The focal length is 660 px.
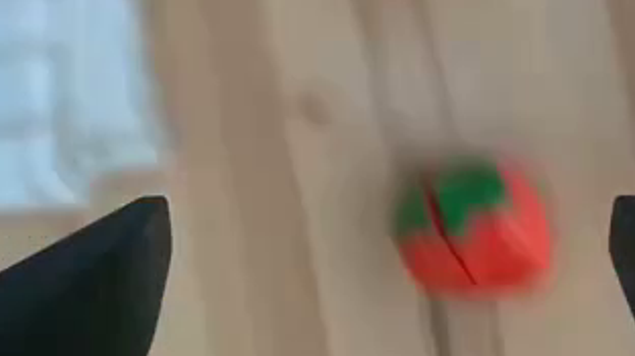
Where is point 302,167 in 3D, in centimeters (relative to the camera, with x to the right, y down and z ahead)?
(-0.5, -0.4, 23.2)

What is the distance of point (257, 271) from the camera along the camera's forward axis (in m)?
0.240

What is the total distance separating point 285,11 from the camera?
0.229 metres

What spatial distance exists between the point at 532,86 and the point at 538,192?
0.111 feet

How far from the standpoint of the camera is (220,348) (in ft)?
0.810

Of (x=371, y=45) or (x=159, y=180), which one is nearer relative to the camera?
(x=371, y=45)

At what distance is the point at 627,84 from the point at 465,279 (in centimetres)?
8.0

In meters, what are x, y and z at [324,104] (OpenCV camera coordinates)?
(0.003, -0.026, 0.228)

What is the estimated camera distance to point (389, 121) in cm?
22.2

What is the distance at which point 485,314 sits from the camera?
0.220 m

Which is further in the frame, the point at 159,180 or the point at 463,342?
the point at 159,180

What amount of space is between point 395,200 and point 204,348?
8.9 centimetres

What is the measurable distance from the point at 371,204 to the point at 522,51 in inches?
2.79

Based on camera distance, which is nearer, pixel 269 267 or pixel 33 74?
pixel 33 74

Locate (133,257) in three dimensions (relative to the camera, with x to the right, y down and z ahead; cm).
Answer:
(-2.5, 1.0, 9.2)

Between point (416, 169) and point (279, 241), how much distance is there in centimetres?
5.4

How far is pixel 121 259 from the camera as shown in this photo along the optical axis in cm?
8.8

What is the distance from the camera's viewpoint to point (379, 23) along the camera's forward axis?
0.722 ft

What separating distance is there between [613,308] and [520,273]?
0.045 meters

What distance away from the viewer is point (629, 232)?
4.03 inches

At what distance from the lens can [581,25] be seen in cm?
20.2
